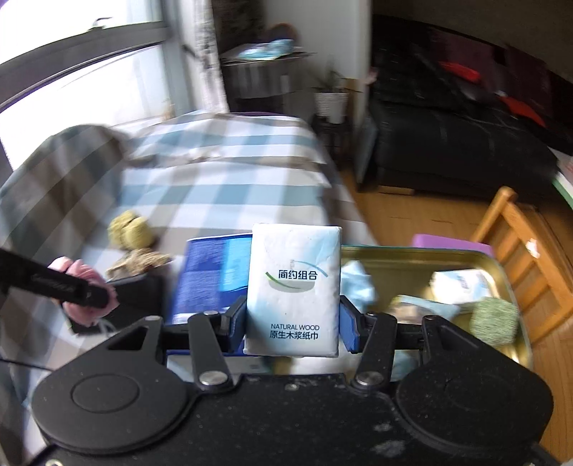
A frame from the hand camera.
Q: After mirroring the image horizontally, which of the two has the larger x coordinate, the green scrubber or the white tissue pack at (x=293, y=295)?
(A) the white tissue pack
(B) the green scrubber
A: A
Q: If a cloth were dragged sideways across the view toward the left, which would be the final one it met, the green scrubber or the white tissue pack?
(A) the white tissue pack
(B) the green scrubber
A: A
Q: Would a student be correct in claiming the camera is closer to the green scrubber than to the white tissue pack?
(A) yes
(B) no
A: B
